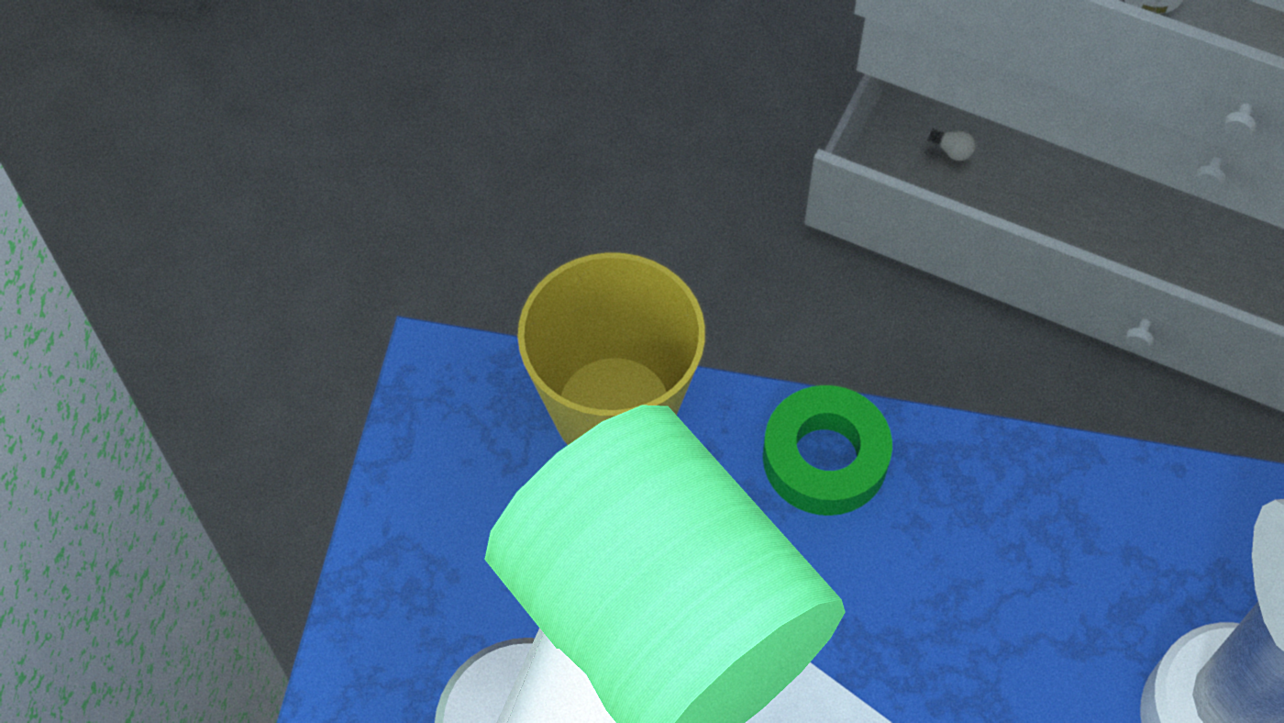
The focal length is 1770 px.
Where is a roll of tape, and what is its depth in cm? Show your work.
Location: (838, 418)
Endpoints: (812, 513), (840, 387)
Apparent size = sqrt((840 - 812)^2 + (513 - 387)^2) = 129 px
Physical size: about 6.7 cm
Distance from the camera = focal length * physical size / apparent size = 1770 * 6.7 / 129 = 91.9 cm
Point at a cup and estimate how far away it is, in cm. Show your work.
Location: (610, 339)
Endpoints: (525, 364), (702, 316)
Apparent size = sqrt((702 - 525)^2 + (364 - 316)^2) = 183 px
Physical size: about 8.8 cm
Distance from the camera = focal length * physical size / apparent size = 1770 * 8.8 / 183 = 85.1 cm
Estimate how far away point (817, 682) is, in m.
0.84
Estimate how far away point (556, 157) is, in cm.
202.4
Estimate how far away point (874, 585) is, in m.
0.86
